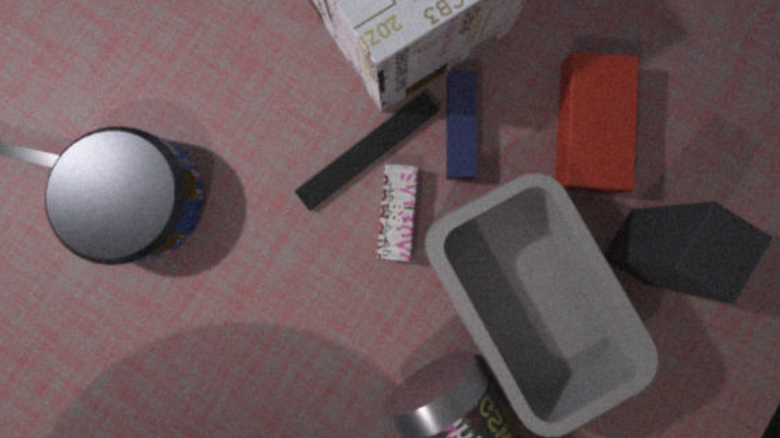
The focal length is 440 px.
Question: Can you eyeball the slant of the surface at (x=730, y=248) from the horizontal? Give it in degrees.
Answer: 0

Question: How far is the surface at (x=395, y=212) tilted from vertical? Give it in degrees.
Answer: 90

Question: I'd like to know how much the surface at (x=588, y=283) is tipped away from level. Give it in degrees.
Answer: 90

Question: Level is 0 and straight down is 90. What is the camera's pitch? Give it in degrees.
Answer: 88

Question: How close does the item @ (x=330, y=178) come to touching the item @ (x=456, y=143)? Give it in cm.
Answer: 0.5

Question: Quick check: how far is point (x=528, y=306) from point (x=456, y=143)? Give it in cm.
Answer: 11.6

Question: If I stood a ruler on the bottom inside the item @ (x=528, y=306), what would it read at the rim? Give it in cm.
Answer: 4.1

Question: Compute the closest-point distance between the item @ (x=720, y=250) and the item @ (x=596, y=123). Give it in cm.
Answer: 1.4

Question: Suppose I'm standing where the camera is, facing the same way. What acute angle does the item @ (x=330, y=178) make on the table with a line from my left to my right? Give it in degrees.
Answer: 38

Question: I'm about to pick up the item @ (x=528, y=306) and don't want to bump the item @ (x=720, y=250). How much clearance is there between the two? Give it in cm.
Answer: 1.7

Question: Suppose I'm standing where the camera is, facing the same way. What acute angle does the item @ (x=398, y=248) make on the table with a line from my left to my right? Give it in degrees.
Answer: 85

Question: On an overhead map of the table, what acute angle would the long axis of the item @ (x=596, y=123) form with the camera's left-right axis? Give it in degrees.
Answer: 85

